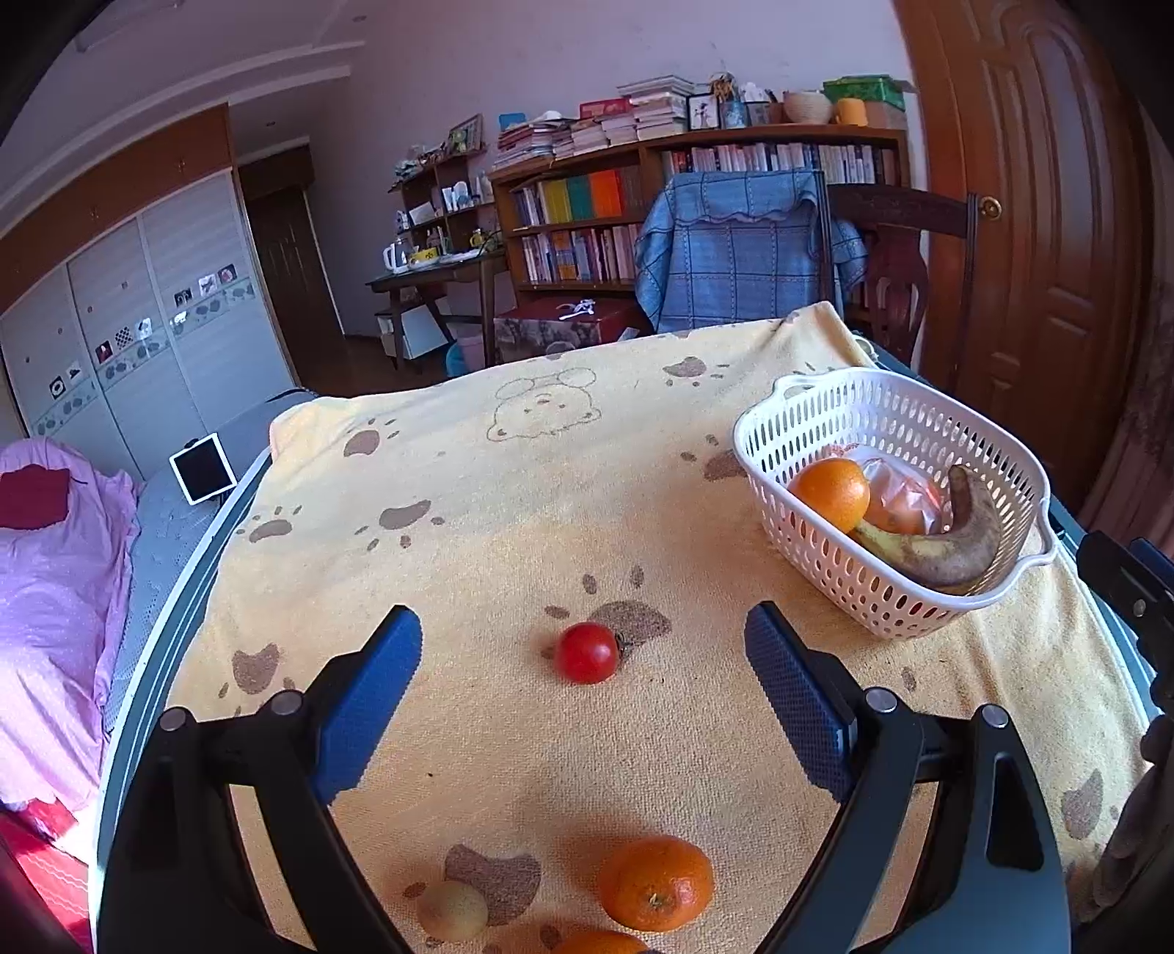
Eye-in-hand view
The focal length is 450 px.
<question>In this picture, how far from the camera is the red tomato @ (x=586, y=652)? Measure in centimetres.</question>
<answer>19.2 centimetres</answer>
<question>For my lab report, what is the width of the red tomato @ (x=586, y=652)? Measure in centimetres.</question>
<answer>3.1 centimetres</answer>
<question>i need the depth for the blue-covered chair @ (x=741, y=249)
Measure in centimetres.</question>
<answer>101.6 centimetres</answer>
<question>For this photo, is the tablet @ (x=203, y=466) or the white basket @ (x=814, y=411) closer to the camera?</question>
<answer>the white basket</answer>
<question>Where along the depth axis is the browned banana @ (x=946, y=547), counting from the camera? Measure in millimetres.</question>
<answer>156 millimetres</answer>
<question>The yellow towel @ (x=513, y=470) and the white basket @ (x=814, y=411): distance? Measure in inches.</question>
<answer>8.6 inches</answer>
